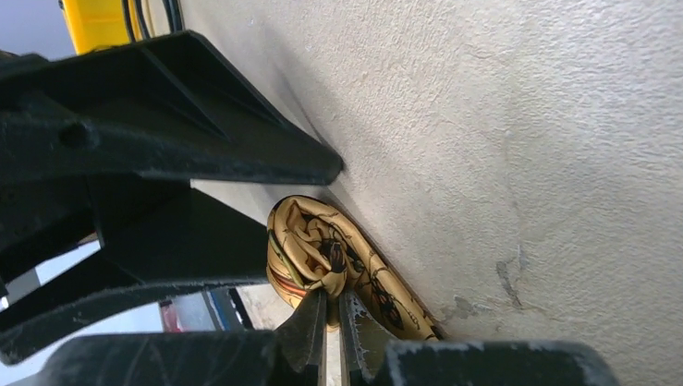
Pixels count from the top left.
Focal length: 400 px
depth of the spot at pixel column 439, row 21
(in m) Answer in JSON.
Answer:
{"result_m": 0.094}
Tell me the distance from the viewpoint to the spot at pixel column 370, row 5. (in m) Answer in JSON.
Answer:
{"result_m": 0.113}
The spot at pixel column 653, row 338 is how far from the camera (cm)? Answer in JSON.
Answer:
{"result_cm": 7.2}
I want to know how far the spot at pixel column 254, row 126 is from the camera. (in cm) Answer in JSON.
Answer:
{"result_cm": 14.5}
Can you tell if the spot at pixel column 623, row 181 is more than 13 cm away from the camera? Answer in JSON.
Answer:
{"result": false}
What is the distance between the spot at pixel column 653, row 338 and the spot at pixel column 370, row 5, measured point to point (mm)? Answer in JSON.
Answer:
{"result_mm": 102}
